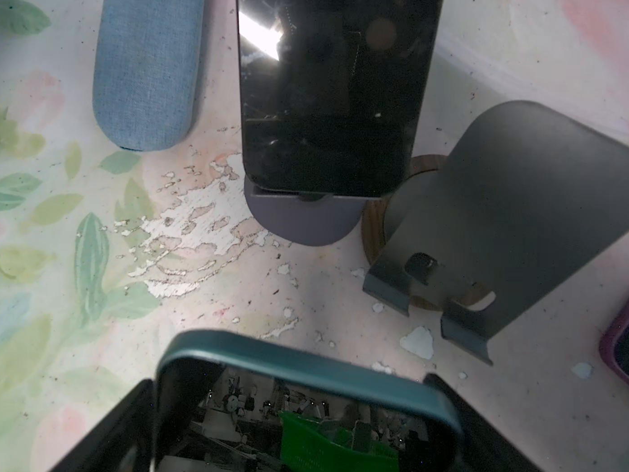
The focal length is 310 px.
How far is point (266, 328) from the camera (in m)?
0.194
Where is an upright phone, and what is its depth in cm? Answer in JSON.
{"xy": [336, 75], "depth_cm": 10.9}
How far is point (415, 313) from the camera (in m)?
0.194
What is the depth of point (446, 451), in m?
0.073
